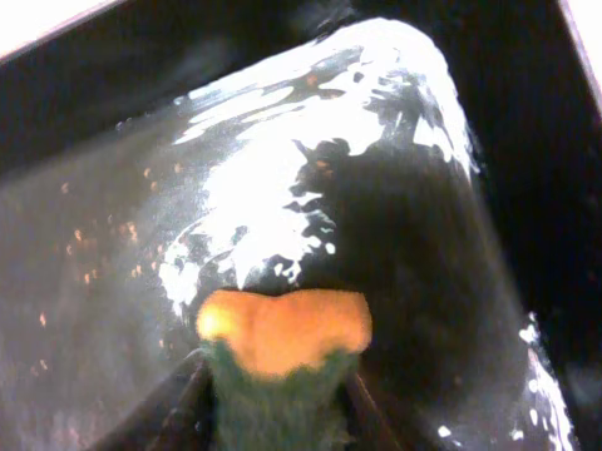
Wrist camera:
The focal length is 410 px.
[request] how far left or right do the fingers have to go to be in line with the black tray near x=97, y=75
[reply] 4.2cm to the left
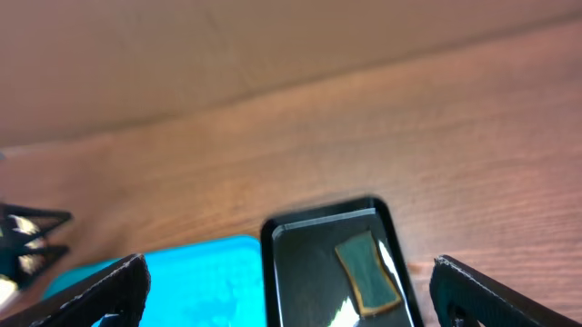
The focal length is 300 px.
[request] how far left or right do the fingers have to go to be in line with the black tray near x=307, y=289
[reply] 2.6cm to the right
